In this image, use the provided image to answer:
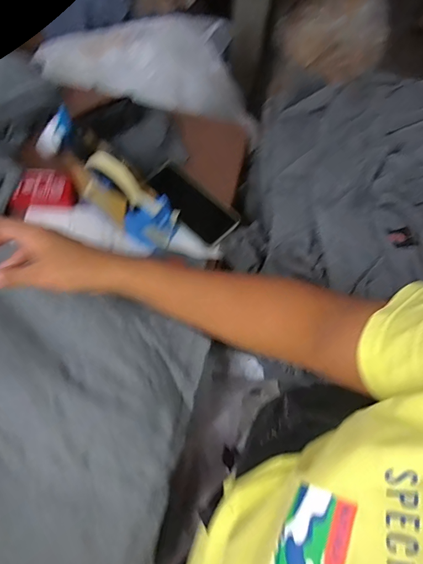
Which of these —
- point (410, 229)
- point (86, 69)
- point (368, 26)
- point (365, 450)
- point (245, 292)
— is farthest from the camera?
point (368, 26)

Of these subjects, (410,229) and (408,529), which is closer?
(408,529)

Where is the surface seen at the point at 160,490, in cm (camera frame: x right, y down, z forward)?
(-5.8, 24.1, 43.5)

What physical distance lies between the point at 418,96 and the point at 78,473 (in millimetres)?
767

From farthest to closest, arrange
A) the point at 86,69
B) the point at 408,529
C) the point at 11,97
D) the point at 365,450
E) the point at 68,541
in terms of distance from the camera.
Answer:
the point at 86,69 > the point at 11,97 > the point at 68,541 > the point at 365,450 > the point at 408,529

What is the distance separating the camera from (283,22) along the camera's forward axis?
50.42 inches

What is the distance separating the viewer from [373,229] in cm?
53.5

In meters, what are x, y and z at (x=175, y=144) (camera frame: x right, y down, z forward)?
(-0.062, -0.241, 0.657)

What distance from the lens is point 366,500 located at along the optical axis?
19.2 centimetres

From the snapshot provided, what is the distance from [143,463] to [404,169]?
0.555 meters

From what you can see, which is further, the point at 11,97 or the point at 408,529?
the point at 11,97

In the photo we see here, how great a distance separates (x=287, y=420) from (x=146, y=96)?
0.742 metres

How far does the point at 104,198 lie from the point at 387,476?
49.8 cm

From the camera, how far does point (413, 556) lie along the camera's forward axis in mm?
164

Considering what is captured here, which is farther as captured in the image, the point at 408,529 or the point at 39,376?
the point at 39,376

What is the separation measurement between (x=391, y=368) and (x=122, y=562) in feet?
1.155

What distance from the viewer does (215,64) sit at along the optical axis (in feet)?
2.955

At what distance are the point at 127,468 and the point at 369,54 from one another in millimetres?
1290

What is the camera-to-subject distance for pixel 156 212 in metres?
0.532

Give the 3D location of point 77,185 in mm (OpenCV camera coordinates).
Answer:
(-209, -150, 584)

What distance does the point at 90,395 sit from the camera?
0.440 m

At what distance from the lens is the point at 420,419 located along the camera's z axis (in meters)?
0.198

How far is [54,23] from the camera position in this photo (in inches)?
61.24
